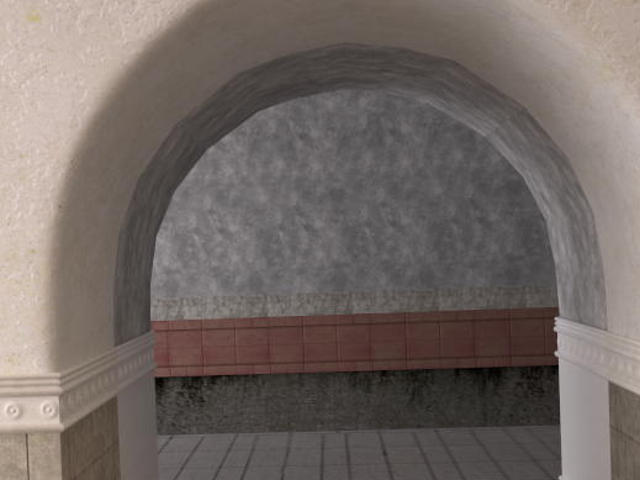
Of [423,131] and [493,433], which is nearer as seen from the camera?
[493,433]

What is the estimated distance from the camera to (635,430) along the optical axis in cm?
548

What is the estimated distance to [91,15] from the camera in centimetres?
432

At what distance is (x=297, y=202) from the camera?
41.6ft

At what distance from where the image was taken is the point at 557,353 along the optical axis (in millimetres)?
7207

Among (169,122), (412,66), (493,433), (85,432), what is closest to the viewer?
(85,432)

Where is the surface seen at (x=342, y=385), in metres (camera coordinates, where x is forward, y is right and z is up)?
(12.99, 0.26, -1.73)

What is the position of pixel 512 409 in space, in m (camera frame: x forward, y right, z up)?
(12.97, 2.25, -1.98)

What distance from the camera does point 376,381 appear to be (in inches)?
511

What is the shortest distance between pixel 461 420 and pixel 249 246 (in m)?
3.23

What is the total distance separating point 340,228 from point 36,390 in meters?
8.24

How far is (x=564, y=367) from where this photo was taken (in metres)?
7.12

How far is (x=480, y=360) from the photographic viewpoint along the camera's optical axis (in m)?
12.9

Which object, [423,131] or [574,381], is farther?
[423,131]

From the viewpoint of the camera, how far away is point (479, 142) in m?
12.4

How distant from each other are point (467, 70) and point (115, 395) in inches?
103

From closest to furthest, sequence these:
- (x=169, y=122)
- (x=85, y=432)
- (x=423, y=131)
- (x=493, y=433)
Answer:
(x=85, y=432) → (x=169, y=122) → (x=493, y=433) → (x=423, y=131)

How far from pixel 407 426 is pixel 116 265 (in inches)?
297

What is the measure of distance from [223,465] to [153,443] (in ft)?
5.88

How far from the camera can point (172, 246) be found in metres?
12.8

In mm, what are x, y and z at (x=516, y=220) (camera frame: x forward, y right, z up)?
(12764, 2237, 221)

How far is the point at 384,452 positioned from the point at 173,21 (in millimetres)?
5703

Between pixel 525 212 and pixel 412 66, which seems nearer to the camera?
pixel 412 66
